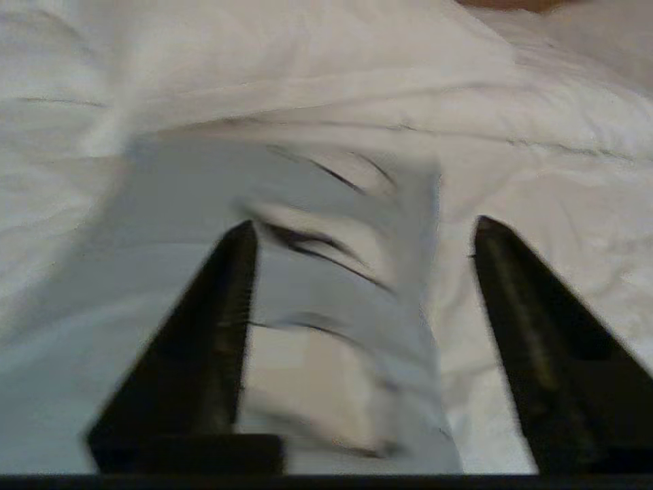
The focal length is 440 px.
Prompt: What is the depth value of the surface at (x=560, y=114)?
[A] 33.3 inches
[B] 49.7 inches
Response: [A]

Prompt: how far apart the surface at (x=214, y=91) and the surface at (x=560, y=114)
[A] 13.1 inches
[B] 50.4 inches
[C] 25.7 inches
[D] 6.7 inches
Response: [C]

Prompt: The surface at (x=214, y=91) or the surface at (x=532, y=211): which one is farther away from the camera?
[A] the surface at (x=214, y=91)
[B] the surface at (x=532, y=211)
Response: [B]

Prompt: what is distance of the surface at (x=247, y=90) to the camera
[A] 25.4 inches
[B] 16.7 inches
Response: [A]

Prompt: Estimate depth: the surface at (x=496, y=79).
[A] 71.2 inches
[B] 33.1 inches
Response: [B]

